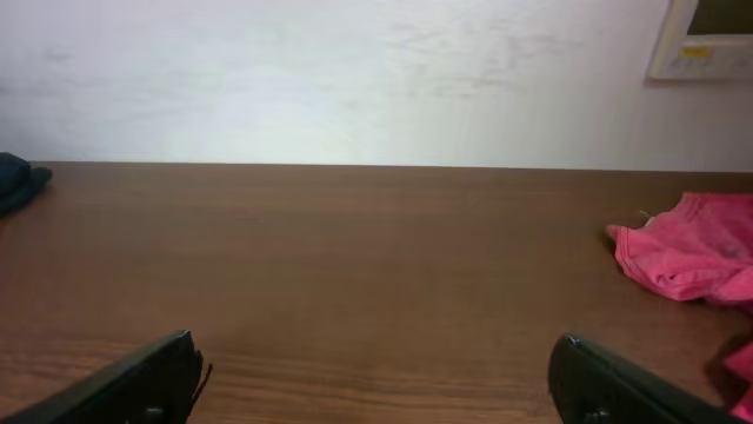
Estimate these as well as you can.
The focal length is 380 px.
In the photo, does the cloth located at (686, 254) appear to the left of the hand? no
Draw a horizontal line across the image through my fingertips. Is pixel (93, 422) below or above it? below
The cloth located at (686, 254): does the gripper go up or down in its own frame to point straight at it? down
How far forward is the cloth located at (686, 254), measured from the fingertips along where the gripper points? 0.238 m
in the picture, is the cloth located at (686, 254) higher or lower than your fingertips higher
